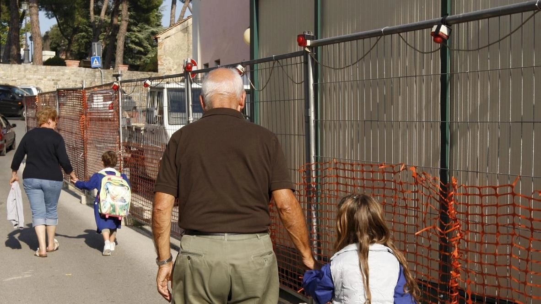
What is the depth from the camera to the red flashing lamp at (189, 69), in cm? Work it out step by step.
Opposite edges: (191, 58), (191, 78)
Actual size across the line of sight ≈ 23.4 cm
Size in pixels = 78 - 58 = 20 px
Focal length ≈ 610 px
Depth = focal length · actual size / size in pixels = 610 · 23.4 / 20 = 713.7 cm
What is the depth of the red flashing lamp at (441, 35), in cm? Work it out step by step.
Opposite edges: (430, 33), (450, 33)
Actual size across the line of sight ≈ 12.0 cm
Size in pixels = 450 - 430 = 20 px
Depth = focal length · actual size / size in pixels = 610 · 12.0 / 20 = 366.0 cm
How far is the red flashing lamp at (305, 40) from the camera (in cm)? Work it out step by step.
Opposite edges: (296, 39), (314, 39)
Actual size across the line of sight ≈ 14.6 cm
Size in pixels = 314 - 296 = 18 px
Depth = focal length · actual size / size in pixels = 610 · 14.6 / 18 = 494.8 cm
